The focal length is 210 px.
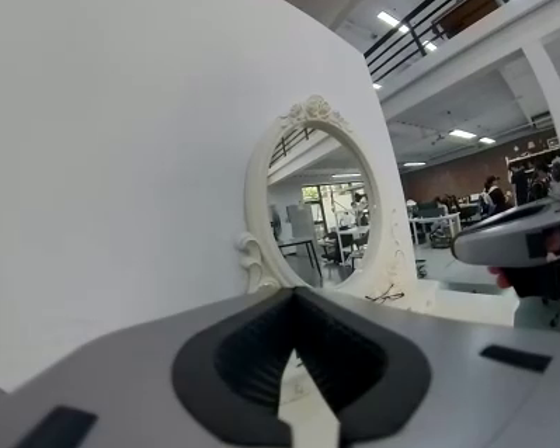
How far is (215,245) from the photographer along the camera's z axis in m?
0.56

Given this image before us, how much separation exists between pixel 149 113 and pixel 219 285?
1.677ft

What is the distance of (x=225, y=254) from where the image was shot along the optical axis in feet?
1.86

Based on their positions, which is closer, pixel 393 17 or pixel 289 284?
pixel 289 284

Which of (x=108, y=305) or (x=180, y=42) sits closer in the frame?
(x=108, y=305)

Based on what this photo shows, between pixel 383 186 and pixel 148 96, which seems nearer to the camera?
pixel 148 96

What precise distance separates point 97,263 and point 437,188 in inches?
285.13

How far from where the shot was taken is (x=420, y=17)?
1.96 m

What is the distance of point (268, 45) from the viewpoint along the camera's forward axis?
0.64 meters

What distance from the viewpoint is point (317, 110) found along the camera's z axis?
641 millimetres

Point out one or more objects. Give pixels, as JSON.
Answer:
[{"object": "mirror", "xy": [324, 215]}]

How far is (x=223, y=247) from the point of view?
56.8cm

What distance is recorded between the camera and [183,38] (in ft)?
1.68

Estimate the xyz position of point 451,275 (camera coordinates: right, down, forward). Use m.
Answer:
(2.817, 0.972, 2.962)

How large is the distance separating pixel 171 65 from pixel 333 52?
0.74 meters

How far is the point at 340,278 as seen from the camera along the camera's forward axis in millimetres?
756

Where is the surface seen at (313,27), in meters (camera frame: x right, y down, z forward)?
(0.158, -0.948, 0.755)

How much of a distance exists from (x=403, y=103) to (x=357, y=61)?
2.49 m
